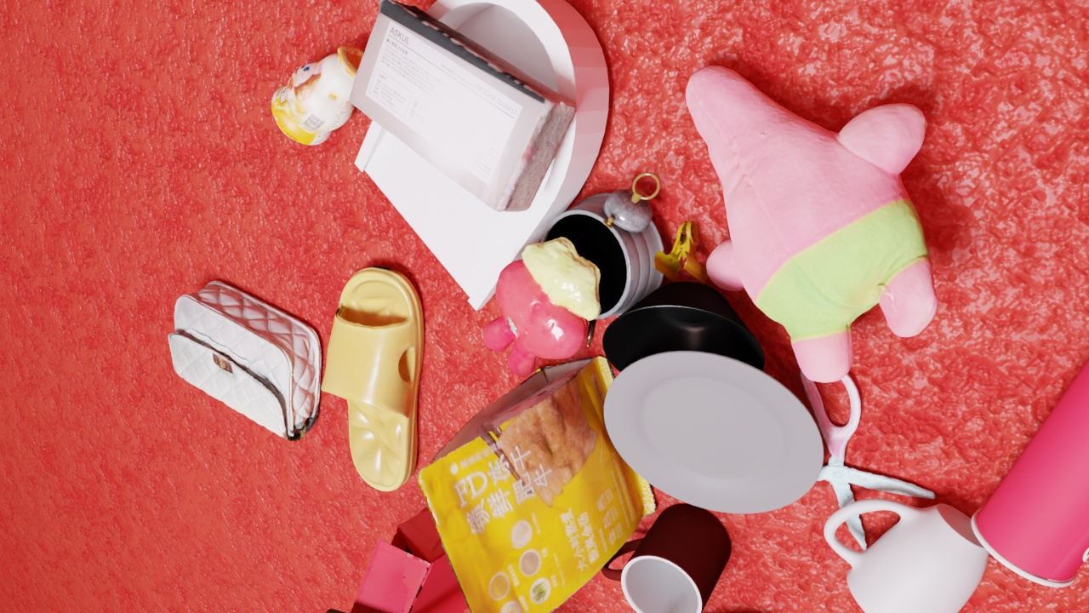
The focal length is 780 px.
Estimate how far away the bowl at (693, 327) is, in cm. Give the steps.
Endpoints: (602, 342), (757, 340)
Real span ~ 12.2 cm
Span in pixels = sqrt((757 - 602)**2 + (342 - 340)**2) = 155 px
Distance from the camera = focal length * real span / span in pixels = 780 * 12.2 / 155 = 61.4 cm
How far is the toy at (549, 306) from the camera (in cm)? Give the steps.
Endpoints: (530, 244), (529, 374)
Real span ~ 10.6 cm
Span in pixels = sqrt((530 - 529)**2 + (374 - 244)**2) = 130 px
Distance from the camera = focal length * real span / span in pixels = 780 * 10.6 / 130 = 63.6 cm
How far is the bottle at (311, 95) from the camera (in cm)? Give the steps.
Endpoints: (281, 131), (362, 51)
Real span ~ 10.6 cm
Span in pixels = sqrt((362 - 281)**2 + (131 - 51)**2) = 114 px
Distance from the camera = focal length * real span / span in pixels = 780 * 10.6 / 114 = 72.5 cm
